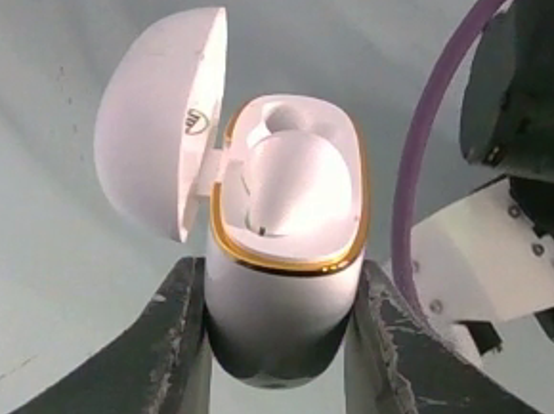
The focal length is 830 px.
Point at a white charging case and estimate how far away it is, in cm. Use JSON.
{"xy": [276, 182], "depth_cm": 11.1}
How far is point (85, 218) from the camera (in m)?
0.366
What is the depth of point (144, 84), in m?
0.112
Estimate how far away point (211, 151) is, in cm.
11.7
